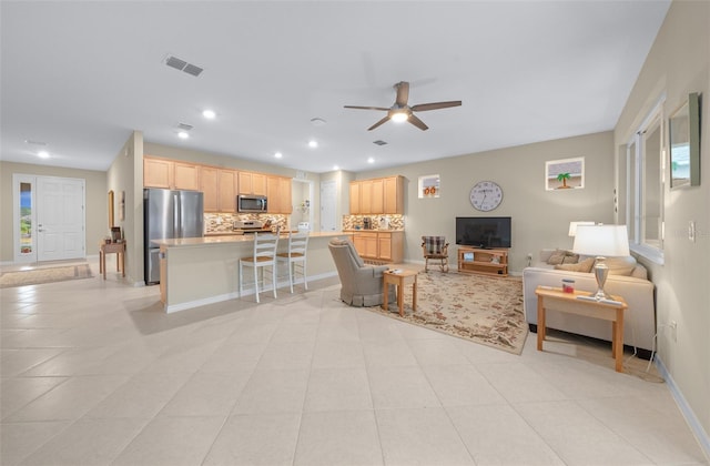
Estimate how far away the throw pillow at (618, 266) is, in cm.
280.5
